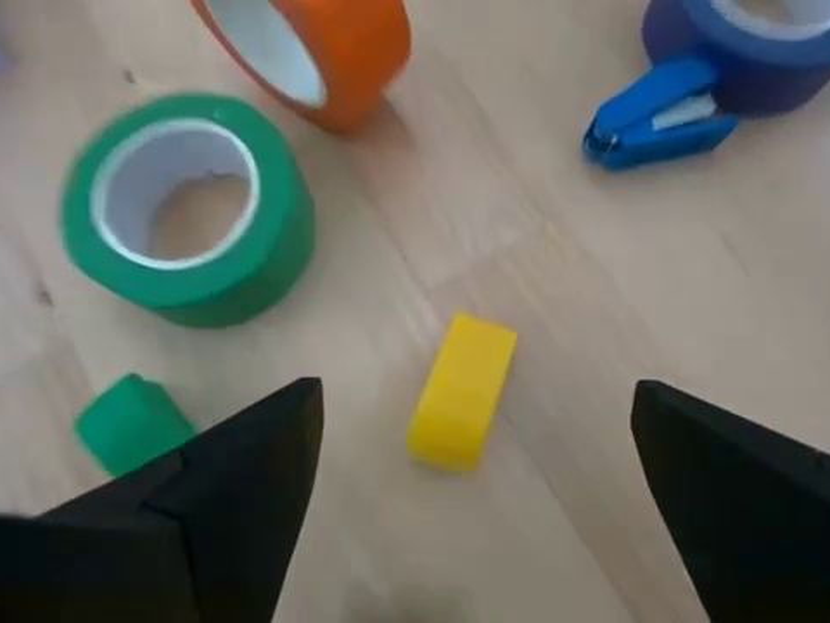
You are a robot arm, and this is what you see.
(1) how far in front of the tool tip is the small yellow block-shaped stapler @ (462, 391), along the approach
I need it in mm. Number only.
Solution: 23
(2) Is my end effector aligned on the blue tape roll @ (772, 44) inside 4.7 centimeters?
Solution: No.
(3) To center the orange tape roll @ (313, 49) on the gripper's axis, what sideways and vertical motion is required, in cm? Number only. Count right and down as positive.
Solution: [-4.0, -6.8]
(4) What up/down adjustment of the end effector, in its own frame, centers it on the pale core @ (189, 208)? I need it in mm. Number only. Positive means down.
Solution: -26
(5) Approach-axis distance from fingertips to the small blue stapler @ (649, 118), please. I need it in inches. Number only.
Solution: 2.8
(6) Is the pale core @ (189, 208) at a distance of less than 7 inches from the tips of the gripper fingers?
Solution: Yes.
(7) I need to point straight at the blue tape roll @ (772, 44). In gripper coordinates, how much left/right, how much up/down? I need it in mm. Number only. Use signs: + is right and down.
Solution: [83, -71]
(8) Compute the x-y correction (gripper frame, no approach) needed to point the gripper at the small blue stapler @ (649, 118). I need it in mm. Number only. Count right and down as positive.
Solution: [50, -52]
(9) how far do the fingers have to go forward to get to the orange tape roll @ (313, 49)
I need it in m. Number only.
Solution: 0.052
